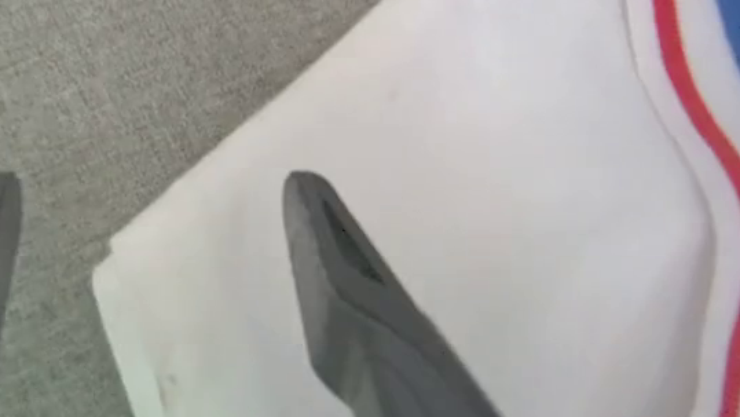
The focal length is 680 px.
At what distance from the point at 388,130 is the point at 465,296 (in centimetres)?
3.2

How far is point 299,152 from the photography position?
0.426 feet

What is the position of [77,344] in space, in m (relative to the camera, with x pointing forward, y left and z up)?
(0.118, 0.051, -0.025)

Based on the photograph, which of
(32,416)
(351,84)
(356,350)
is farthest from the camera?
(351,84)

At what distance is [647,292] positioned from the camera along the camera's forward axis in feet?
0.455

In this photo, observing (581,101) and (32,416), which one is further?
(581,101)

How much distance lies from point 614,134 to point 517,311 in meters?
0.039

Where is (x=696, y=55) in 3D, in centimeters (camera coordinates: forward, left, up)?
(14.8, -6.2, 3.0)

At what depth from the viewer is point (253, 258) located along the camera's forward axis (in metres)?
0.122

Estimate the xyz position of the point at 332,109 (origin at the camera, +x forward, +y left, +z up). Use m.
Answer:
(0.133, 0.007, 0.019)

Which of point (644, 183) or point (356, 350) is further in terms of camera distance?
point (644, 183)

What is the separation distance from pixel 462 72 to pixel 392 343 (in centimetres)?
7.5

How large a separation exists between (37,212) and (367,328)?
0.071 metres

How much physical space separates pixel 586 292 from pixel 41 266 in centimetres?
9.7

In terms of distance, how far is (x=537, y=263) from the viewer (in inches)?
5.40

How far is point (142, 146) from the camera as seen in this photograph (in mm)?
127

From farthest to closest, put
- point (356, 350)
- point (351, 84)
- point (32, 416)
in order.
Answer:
point (351, 84) > point (32, 416) > point (356, 350)

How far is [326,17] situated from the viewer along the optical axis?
0.146 m

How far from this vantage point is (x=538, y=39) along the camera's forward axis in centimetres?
14.7

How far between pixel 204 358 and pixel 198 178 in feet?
0.103

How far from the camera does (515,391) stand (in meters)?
0.132

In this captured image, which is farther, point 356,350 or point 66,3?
point 66,3

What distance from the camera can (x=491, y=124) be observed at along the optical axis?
0.462ft
